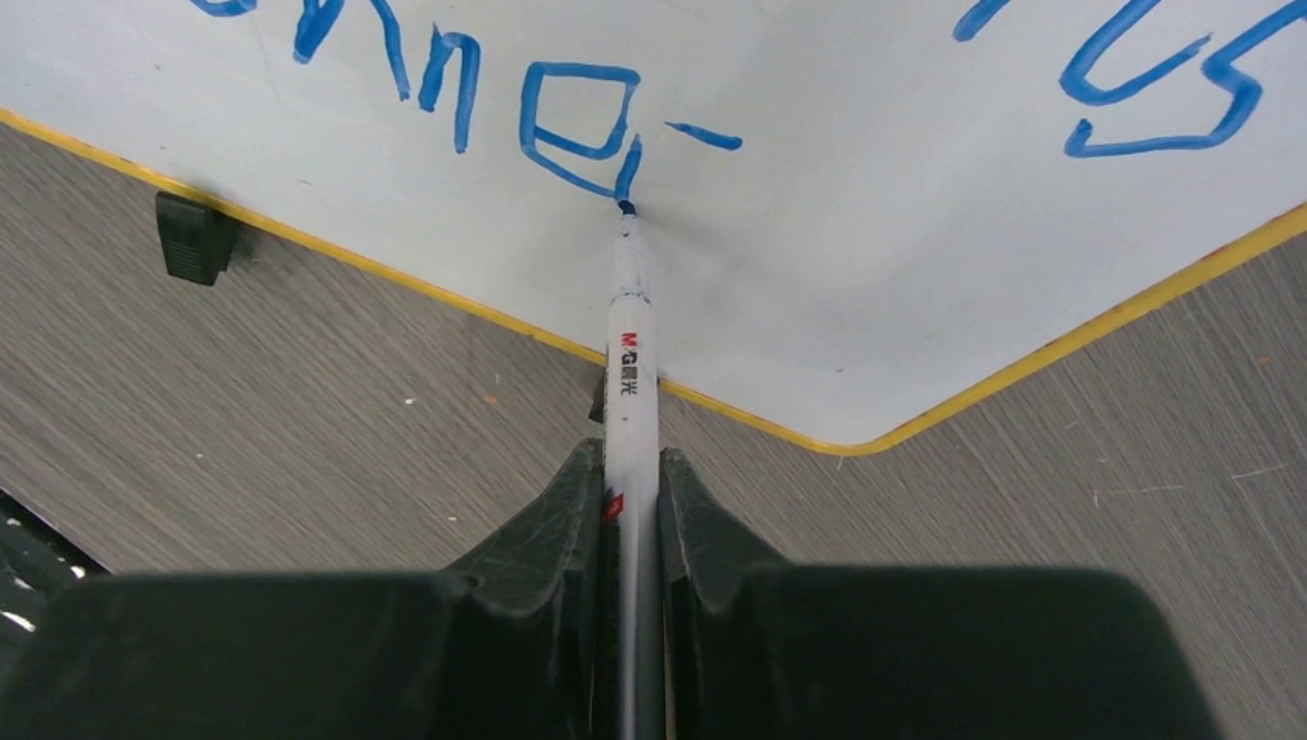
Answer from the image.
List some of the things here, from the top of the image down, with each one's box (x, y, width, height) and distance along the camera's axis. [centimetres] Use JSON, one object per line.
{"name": "whiteboard with yellow edge", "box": [0, 0, 1307, 453], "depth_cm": 14.3}
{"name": "black plastic block", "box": [156, 191, 83, 94], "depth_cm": 19.6}

